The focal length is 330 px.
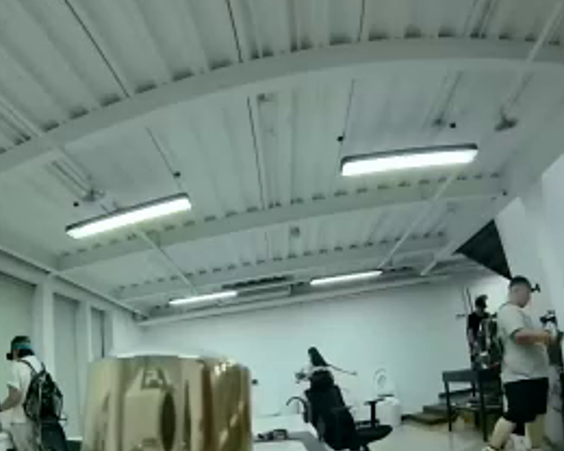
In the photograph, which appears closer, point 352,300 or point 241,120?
point 241,120

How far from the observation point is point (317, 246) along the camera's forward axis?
5037mm

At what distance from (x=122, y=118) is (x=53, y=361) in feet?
10.133

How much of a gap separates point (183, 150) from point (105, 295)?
313.4 centimetres

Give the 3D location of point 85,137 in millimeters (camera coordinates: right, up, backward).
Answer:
(-1171, 627, -1879)

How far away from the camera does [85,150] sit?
225.2 centimetres

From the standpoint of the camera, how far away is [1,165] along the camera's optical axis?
6.043 ft

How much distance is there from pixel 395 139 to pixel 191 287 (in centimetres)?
340.3

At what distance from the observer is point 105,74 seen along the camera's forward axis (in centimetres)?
180.0

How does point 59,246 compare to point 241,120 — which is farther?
point 59,246

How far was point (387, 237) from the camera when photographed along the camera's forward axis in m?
5.177

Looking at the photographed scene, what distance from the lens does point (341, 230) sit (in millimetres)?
4680

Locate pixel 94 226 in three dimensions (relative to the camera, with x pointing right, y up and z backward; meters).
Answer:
(-1.580, 0.066, -2.565)

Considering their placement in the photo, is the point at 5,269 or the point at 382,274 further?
the point at 382,274

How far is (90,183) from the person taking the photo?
2250 mm

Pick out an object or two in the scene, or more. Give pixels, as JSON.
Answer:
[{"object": "gold cap", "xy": [165, 421]}]

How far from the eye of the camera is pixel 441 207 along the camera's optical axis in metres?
4.445

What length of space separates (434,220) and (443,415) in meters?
3.033
